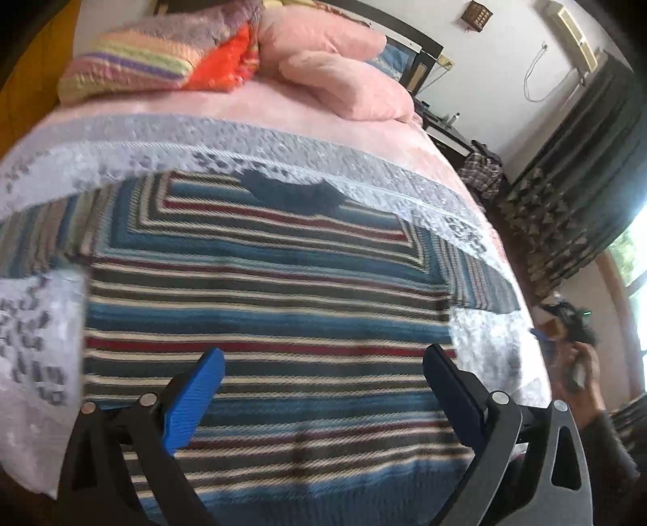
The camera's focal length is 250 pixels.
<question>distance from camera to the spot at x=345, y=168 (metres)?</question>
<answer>0.517 metres</answer>
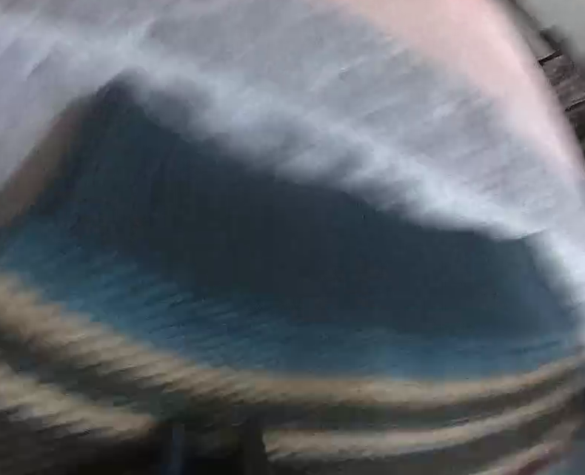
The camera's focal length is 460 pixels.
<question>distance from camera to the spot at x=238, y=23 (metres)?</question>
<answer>0.251 metres</answer>
